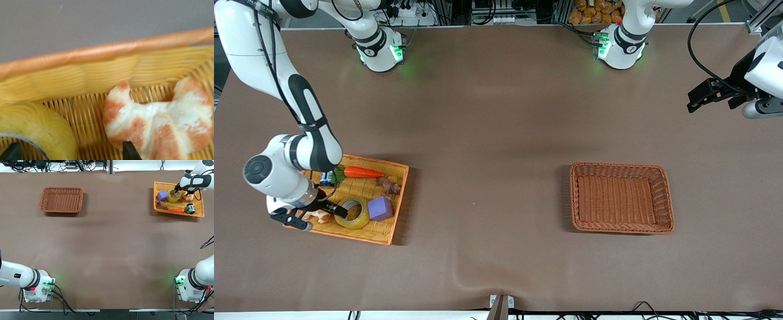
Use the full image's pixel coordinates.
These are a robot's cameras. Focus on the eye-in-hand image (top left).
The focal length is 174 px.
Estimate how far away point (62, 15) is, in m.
0.202
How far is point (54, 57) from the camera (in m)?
0.132
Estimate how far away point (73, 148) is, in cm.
17.2
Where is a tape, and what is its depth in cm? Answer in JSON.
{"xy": [29, 125], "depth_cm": 14.0}
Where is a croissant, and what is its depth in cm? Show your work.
Position in the image: (158, 127)
Edge pixels: (105, 129), (213, 121)
Apparent size = √((213 - 105)² + (129 - 121)²) = 108 px
Real size ≈ 9.7 cm
Depth = focal length × real size / apparent size = 174 × 9.7 / 108 = 15.6 cm
